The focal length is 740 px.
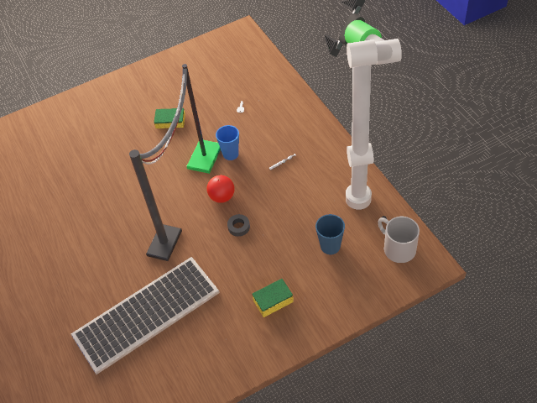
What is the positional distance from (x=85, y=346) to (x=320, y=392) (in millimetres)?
1130

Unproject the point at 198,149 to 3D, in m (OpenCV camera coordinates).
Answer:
(-0.204, -0.153, 2.155)

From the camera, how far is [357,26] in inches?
71.85

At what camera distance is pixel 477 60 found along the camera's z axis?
3612mm

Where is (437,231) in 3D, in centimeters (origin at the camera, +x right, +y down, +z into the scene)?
(69.5, 12.2, 304.6)

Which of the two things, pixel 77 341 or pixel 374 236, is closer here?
pixel 77 341

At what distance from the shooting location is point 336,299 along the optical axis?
1.847 meters

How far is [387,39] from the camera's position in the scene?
375.1 centimetres

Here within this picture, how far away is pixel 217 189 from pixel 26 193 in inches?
22.46

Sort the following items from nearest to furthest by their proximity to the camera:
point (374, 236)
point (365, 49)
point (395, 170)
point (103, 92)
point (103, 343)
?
point (365, 49) < point (103, 343) < point (374, 236) < point (103, 92) < point (395, 170)

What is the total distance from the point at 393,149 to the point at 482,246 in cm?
61.6

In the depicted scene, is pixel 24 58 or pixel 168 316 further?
pixel 24 58

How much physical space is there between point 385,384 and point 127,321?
1.198 meters

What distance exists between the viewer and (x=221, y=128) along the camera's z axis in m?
2.100

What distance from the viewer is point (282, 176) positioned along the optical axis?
2091 mm

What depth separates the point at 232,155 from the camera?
2123mm

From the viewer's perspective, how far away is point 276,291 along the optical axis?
1.831 m
